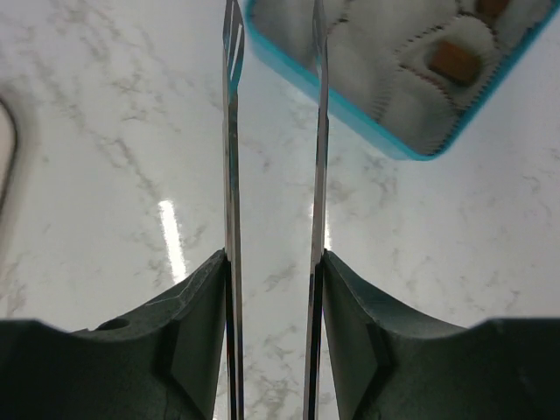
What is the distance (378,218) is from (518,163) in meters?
0.14

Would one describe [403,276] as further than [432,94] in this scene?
Yes

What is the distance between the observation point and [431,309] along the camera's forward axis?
1.083 ft

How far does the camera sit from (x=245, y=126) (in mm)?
306

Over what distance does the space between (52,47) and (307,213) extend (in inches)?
10.63

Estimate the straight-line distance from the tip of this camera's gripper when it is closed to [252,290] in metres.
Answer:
0.19

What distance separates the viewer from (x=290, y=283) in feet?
1.08

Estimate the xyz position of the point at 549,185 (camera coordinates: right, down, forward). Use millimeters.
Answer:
(248, -23, 310)

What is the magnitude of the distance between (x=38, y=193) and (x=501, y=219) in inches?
17.08

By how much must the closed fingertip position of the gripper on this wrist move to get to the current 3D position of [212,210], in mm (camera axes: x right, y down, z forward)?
(-60, -21, 169)

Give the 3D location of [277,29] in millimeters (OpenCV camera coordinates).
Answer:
(-1, -154, 288)

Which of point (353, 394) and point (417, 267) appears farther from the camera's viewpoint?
point (417, 267)

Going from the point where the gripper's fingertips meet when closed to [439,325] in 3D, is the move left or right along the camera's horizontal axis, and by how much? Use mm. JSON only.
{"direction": "right", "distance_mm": 34}

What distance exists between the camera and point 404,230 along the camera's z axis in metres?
0.32

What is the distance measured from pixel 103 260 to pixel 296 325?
0.646 feet

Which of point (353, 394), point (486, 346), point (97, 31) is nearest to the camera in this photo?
point (486, 346)

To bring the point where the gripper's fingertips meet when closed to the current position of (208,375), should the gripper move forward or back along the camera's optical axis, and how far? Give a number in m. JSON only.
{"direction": "back", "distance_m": 0.048}

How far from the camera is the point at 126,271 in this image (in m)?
0.33

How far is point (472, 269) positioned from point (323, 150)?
18.3 cm

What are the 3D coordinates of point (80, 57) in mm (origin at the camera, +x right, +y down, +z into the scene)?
(-175, -135, 299)

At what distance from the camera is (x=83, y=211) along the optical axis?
1.052ft

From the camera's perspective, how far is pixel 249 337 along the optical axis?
338 mm

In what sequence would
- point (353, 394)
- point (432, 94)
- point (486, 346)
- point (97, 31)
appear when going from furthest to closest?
point (97, 31), point (432, 94), point (353, 394), point (486, 346)

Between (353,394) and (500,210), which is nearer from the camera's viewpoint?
(353,394)

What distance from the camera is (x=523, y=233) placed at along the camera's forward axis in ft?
1.04

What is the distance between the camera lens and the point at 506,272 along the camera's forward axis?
1.060ft

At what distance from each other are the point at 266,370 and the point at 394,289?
0.15 metres
